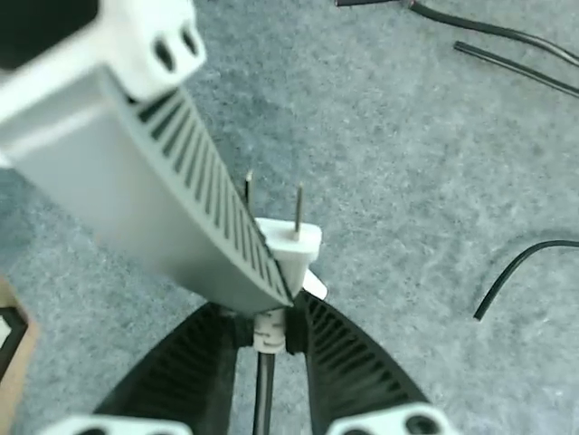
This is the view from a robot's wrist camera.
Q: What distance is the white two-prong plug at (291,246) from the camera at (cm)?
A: 10.1 centimeters
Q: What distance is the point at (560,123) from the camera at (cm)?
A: 25.3 centimeters
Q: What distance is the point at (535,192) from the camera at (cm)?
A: 24.1 centimeters
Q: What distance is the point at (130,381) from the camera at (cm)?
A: 8.4 centimeters
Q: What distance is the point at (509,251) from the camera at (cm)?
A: 23.2 centimeters
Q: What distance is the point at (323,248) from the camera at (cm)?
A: 22.2 centimeters
